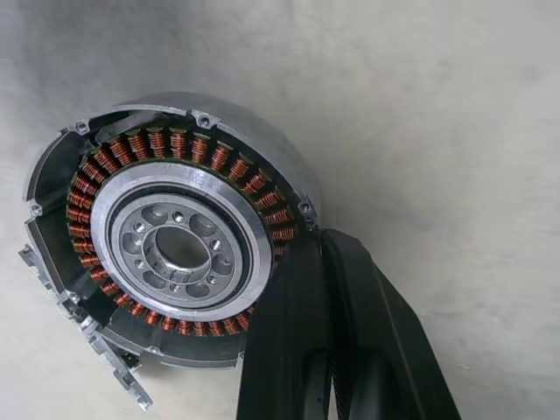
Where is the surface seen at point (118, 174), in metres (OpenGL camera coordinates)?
(-0.046, 0.011, -0.096)

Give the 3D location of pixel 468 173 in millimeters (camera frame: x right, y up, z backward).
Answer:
(54, 11, -99)

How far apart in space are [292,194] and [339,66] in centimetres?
4.0

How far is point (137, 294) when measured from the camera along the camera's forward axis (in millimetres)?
114

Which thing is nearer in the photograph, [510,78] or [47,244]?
[510,78]

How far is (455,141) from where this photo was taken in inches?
3.81

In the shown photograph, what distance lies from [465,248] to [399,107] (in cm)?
4.8

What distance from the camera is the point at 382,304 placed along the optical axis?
0.212ft

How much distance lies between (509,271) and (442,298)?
22 mm

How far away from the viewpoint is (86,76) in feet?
0.380

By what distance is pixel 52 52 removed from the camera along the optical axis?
0.117m

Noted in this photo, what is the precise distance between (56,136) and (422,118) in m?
0.106

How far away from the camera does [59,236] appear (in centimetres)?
11.5

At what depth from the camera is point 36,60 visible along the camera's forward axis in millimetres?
120

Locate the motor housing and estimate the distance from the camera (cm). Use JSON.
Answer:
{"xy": [174, 245], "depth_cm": 11.4}

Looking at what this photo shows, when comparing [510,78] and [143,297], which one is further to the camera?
[143,297]

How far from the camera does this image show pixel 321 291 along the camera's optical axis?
0.217 feet
